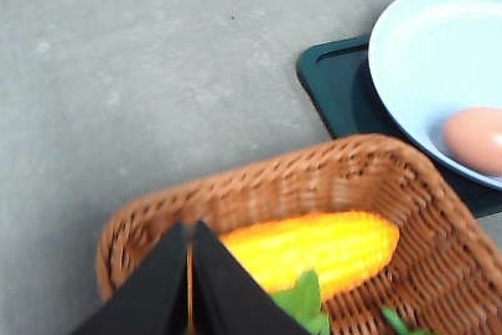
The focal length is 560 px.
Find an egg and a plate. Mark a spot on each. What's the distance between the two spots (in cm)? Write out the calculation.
Egg: at (487, 138), depth ~ 37.3 cm
Plate: at (460, 44), depth ~ 47.0 cm
Gap in the image plane ~ 7.7 cm
Depth gap = 47.0 - 37.3 = 9.7 cm
Straight-line distance = sqrt(gap in the image plane**2 + depth gap**2) = sqrt(7.7**2 + 9.7**2) = 12.4 cm
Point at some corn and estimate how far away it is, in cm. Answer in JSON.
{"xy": [347, 246], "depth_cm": 30.8}
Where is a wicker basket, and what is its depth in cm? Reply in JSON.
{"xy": [449, 281], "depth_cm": 31.1}
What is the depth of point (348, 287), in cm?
31.5
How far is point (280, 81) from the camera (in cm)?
45.0
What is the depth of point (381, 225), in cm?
32.3
